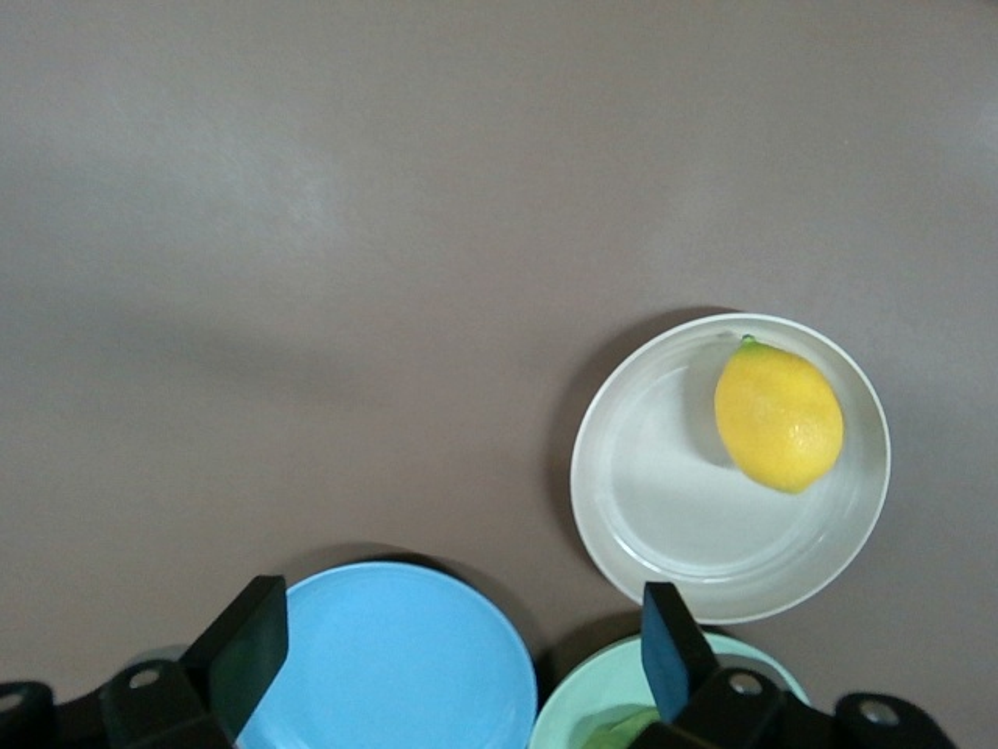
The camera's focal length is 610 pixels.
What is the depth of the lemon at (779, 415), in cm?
33.7
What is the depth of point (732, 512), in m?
0.389
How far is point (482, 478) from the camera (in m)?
0.389
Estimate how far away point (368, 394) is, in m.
0.379
